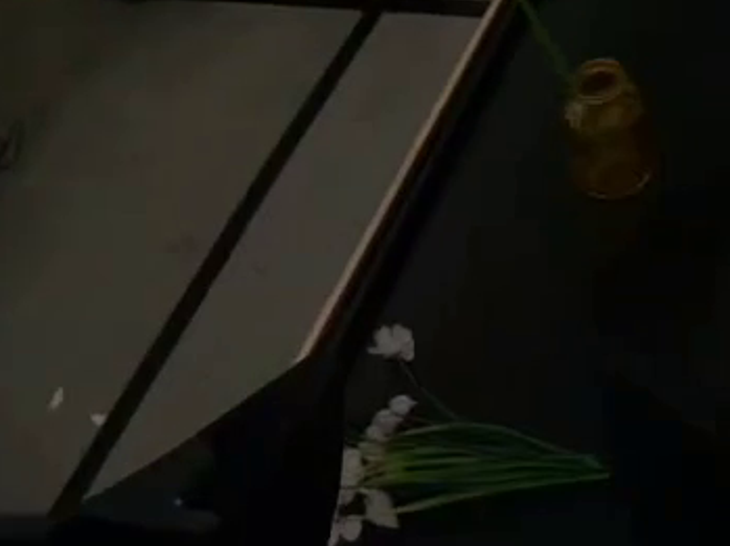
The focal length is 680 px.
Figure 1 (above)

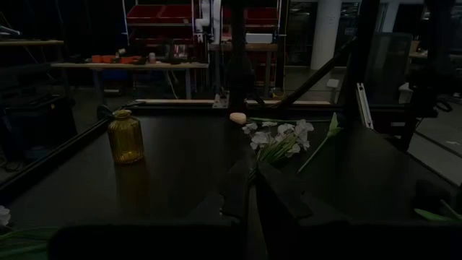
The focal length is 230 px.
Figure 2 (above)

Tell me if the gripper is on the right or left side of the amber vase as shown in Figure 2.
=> right
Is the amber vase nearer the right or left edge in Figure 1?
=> right
